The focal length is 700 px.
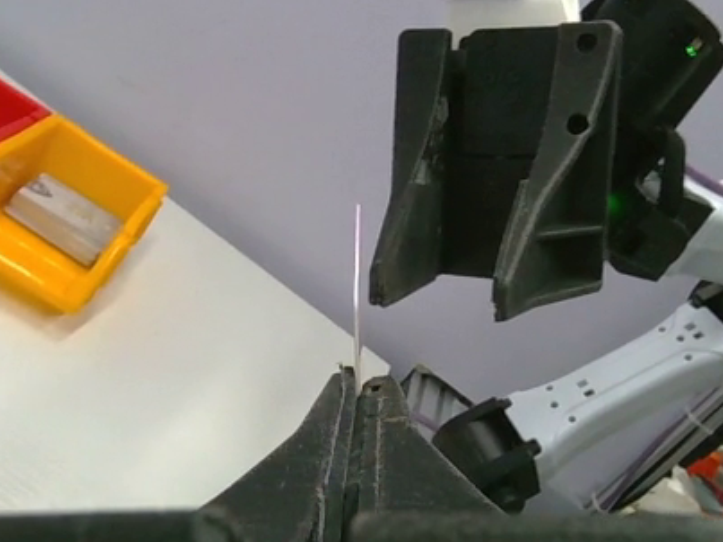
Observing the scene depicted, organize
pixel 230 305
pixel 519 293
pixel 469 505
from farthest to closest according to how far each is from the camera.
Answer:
pixel 230 305
pixel 519 293
pixel 469 505

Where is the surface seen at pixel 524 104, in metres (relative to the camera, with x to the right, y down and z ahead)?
(0.065, -0.066, 0.278)

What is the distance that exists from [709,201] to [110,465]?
43.1 cm

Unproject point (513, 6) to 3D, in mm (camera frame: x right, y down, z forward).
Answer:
(63, -109, 292)

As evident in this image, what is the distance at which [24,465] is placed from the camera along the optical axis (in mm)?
446

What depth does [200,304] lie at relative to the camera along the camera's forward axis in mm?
715

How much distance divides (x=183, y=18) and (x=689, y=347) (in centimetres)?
64.1

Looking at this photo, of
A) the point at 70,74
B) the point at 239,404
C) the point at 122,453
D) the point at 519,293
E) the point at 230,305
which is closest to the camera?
the point at 519,293

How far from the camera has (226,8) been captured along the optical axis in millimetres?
808

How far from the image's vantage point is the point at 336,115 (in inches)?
32.30

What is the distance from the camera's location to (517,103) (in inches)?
11.00

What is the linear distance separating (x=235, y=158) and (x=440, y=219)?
0.607 m

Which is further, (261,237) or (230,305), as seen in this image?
(261,237)

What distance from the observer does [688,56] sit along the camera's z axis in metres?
0.325

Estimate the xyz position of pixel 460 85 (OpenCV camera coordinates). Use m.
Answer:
(0.041, -0.076, 0.289)

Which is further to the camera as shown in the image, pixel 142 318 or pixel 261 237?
pixel 261 237

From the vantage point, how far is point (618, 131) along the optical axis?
0.351m

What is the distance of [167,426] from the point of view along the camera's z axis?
21.60 inches

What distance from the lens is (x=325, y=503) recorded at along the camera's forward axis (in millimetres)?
78

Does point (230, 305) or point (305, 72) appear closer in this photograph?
point (230, 305)

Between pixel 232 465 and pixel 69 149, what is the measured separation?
33.4cm

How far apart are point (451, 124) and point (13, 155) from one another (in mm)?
435

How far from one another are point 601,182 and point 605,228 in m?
0.018
